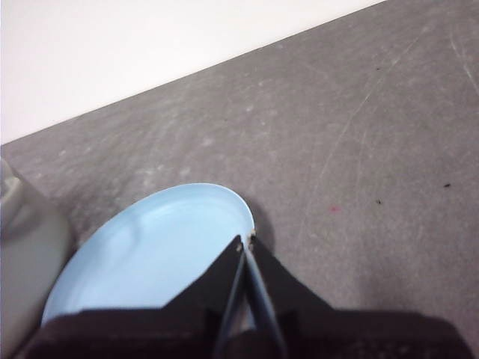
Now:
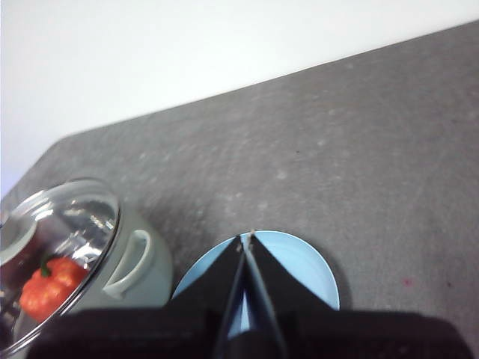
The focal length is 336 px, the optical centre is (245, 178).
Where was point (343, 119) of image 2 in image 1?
[272, 86]
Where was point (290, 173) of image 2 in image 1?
[217, 138]
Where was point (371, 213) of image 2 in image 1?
[297, 156]
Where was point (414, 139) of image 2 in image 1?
[339, 89]
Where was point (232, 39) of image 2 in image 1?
[159, 27]
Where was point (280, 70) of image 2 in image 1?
[213, 60]
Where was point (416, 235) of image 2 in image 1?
[343, 165]
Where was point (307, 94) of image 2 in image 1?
[238, 74]
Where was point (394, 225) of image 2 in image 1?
[320, 161]
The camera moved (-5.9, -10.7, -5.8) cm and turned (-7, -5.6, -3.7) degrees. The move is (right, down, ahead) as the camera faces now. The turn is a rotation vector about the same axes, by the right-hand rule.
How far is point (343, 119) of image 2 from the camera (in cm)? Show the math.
Same point in image 1: (272, 86)
Lens distortion: small
Corrected for the turn = (272, 86) rotated by (7, 5.6, 3.7) degrees = (315, 42)
Disparity in y = 42 - 119 = -77 px
Pixels from centre = 42 - 178 = -136 px
Depth = (focal length * move down - pixels from centre * move ahead) / disparity = (336 * (-10.7) - (-136) * (-5.8)) / (-77) = (-3595.2 - 788.8) / (-77) = -4384 / (-77) = 56.9 cm
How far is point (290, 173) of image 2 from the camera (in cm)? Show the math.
Same point in image 1: (217, 138)
Lens distortion: small
Corrected for the turn = (217, 138) rotated by (7, 5.6, 3.7) degrees = (254, 95)
Disparity in y = 95 - 173 = -78 px
Pixels from centre = 95 - 178 = -83 px
Depth = (focal length * move down - pixels from centre * move ahead) / disparity = (336 * (-10.7) - (-83) * (-5.8)) / (-78) = (-3595.2 - 481.4) / (-78) = -4076.6 / (-78) = 52.3 cm
